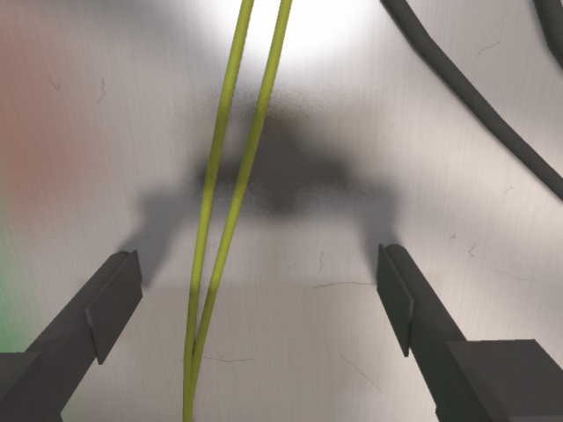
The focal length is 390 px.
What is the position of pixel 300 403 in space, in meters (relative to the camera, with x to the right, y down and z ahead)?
(0.007, 0.074, 0.150)

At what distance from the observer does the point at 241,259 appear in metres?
0.129

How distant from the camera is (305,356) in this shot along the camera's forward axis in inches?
5.61

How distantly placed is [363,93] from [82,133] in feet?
0.272

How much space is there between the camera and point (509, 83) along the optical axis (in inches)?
4.26

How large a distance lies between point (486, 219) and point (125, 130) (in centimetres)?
11.4

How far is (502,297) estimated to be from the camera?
0.434 feet

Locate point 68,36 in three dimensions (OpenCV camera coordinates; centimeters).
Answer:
(-5.8, -4.8, 10.6)

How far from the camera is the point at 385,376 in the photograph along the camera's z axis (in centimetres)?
14.5

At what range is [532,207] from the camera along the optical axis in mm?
121

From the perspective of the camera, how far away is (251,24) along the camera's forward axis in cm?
10.4

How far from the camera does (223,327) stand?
13.8 cm

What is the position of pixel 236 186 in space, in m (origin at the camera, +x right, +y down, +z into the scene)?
(-0.014, -0.007, 0.117)

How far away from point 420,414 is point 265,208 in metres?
0.104

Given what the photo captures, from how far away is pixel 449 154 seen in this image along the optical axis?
0.115 m

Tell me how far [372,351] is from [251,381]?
0.154 feet
